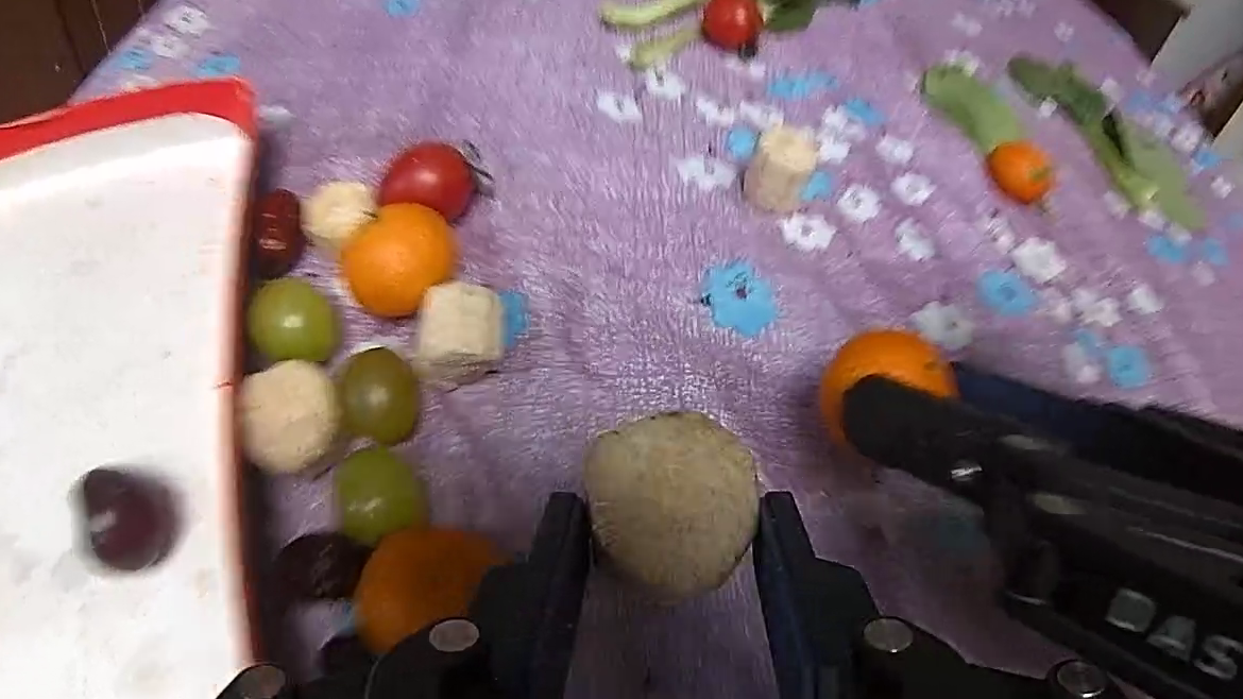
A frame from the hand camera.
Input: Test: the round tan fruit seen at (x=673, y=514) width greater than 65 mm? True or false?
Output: False
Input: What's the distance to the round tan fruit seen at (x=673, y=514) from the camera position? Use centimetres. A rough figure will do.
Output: Approx. 11 cm
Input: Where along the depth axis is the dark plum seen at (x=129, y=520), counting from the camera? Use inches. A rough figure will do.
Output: Approx. 5 in
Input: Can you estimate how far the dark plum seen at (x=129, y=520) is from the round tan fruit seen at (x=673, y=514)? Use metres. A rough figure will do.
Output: Approx. 0.13 m
